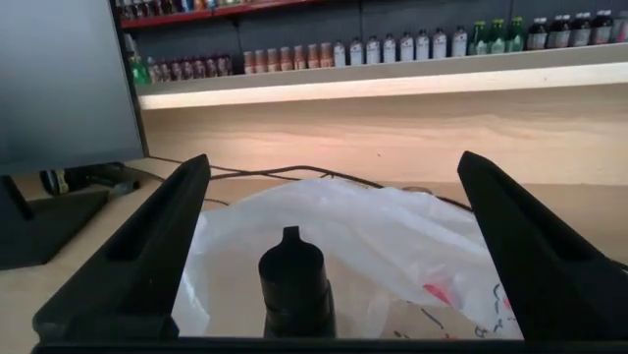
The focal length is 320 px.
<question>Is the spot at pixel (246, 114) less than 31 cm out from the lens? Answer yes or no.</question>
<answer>No</answer>
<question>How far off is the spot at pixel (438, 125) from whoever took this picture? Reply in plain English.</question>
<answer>The spot at pixel (438, 125) lies at roughly 45.3 cm from the camera.</answer>
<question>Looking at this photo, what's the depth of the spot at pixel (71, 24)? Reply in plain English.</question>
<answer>Relative to the camera, the spot at pixel (71, 24) sits at a depth of 39.2 cm.</answer>
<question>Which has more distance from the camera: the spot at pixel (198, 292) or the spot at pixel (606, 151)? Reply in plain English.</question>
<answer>Out of the spot at pixel (606, 151) and the spot at pixel (198, 292), the one further from the camera is the spot at pixel (606, 151).</answer>
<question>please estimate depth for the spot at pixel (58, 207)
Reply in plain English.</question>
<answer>By my estimate, the spot at pixel (58, 207) is 53.0 cm from the camera.</answer>
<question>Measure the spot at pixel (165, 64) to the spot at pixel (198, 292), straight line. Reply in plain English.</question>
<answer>The distance from the spot at pixel (165, 64) to the spot at pixel (198, 292) is 184.1 cm.</answer>
